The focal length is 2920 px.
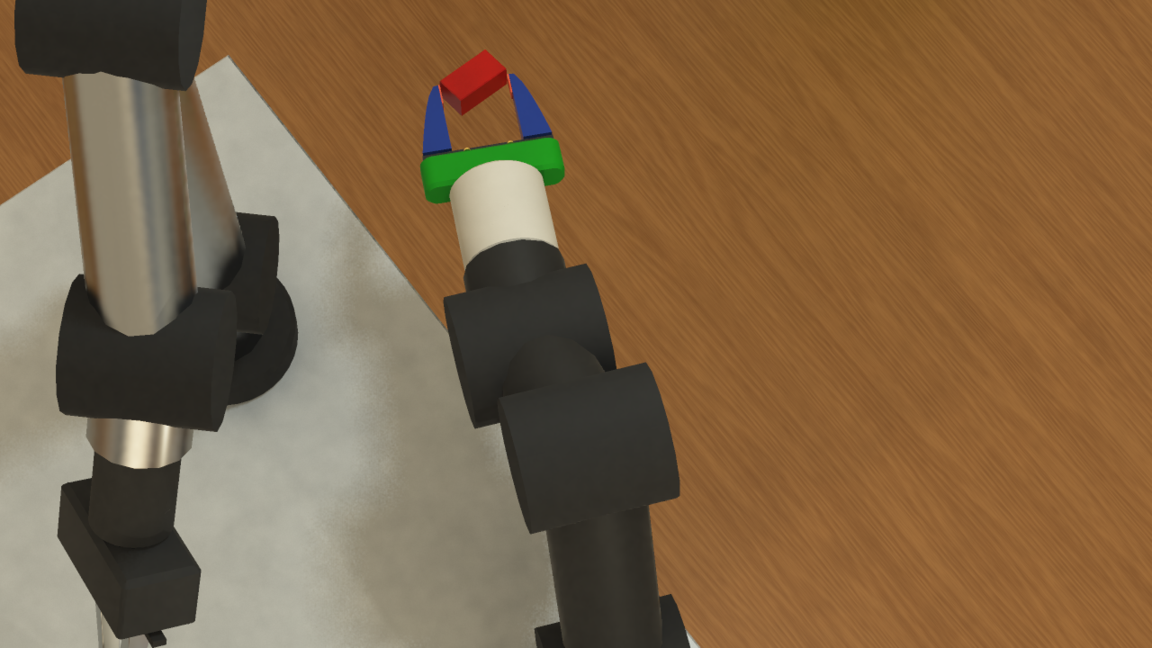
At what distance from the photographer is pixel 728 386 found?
11.005 feet

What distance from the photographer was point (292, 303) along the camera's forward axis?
2.456 metres

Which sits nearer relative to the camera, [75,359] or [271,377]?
[75,359]

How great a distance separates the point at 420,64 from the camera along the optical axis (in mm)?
3496

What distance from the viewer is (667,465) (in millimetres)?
2059

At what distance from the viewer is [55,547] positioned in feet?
7.907

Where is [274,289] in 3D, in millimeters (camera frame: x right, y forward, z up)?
(-244, 2374, 28)

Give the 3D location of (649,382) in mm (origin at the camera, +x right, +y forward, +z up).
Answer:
(52, 2069, -42)

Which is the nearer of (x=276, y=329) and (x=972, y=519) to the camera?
(x=276, y=329)

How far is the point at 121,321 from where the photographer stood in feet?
6.233

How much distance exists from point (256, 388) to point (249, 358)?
2.6 cm

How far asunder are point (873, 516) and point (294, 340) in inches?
41.01

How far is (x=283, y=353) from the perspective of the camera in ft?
7.997

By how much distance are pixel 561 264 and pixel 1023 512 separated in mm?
1251

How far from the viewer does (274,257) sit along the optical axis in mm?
2353

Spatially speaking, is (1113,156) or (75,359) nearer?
(75,359)

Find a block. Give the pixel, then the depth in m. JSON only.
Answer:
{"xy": [473, 82], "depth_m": 2.295}

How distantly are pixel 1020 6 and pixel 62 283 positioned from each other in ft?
4.814
